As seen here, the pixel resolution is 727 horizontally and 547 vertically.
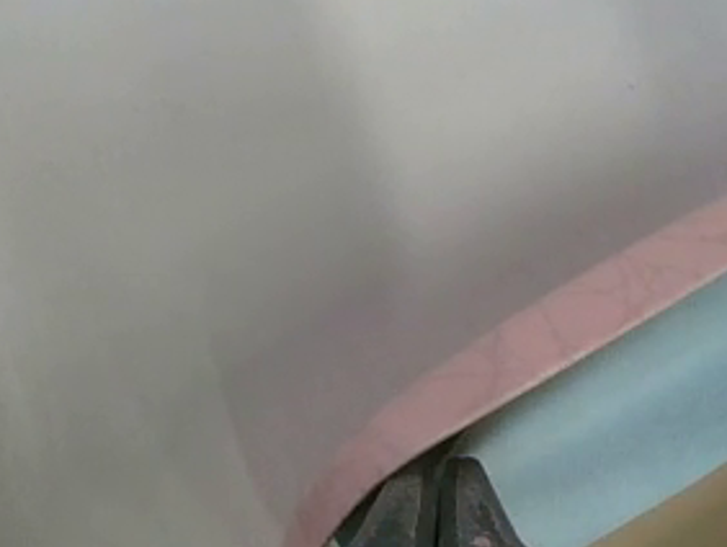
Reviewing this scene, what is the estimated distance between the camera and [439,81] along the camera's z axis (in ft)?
0.656

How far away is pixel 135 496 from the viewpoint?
0.554ft

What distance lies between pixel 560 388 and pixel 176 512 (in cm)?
6.8

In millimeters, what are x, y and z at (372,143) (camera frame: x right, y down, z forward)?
(2, -24, 193)

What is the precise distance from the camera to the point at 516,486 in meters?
0.154

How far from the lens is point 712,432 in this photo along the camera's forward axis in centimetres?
16.8

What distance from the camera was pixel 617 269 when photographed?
15.2 cm

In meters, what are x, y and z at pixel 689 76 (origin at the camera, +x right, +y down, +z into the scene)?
(0.073, -0.044, 0.222)

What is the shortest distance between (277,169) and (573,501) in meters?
0.079

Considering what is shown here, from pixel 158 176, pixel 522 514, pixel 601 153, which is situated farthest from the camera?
pixel 601 153

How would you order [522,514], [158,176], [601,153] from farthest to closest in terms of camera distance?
[601,153] > [158,176] > [522,514]

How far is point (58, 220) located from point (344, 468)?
6.8 centimetres

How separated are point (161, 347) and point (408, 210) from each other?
0.053 meters

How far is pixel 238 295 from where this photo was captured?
0.590ft

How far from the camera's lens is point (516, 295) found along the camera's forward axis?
200 millimetres

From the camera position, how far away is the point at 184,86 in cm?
18.1

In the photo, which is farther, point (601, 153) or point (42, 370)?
point (601, 153)

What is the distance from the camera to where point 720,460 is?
168 millimetres

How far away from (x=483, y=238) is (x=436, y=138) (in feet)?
0.071

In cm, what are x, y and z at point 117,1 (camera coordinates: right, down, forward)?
(-4.2, -4.6, 18.0)

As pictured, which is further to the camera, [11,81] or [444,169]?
[444,169]
